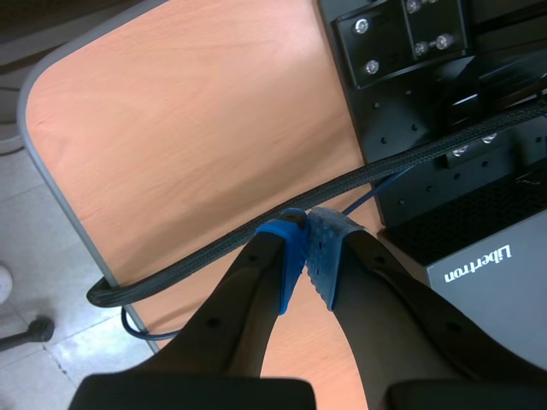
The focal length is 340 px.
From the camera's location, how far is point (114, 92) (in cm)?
23.9

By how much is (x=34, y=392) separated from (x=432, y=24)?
54.09 inches

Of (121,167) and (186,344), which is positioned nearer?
(186,344)

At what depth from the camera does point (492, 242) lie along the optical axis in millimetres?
249

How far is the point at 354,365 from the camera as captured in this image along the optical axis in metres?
0.35

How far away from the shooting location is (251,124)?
0.868 feet

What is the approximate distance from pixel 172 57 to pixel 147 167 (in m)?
0.08

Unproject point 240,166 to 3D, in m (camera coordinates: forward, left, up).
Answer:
(0.272, 0.029, 0.037)

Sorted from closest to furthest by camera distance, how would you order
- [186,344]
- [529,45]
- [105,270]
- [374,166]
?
[186,344], [529,45], [374,166], [105,270]

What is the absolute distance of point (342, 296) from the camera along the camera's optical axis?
105 millimetres

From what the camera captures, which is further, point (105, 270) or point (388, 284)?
point (105, 270)

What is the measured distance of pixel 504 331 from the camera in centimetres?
27.8

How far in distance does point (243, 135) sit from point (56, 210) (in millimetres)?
856

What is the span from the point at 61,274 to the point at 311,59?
0.99 meters

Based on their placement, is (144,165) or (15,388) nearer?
(144,165)

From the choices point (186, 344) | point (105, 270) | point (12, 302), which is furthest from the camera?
point (12, 302)

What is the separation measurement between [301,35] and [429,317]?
24.2 cm

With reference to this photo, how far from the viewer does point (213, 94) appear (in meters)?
0.25

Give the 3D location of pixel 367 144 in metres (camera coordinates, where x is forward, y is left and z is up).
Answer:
(0.282, -0.077, 0.056)

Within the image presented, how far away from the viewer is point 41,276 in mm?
943

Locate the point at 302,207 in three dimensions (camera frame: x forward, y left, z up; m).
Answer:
(0.255, -0.020, 0.003)

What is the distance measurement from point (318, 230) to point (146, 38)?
202 millimetres

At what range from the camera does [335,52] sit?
259 mm
